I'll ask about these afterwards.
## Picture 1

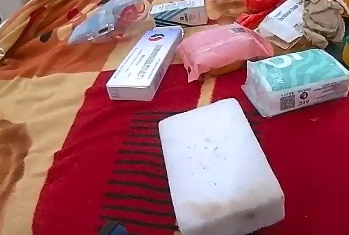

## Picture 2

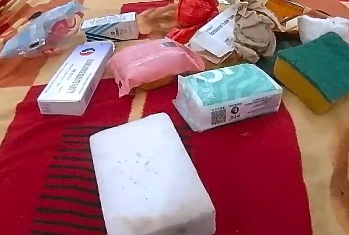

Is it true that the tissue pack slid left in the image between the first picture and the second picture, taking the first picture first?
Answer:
Yes
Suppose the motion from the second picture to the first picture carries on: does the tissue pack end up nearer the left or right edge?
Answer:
Right
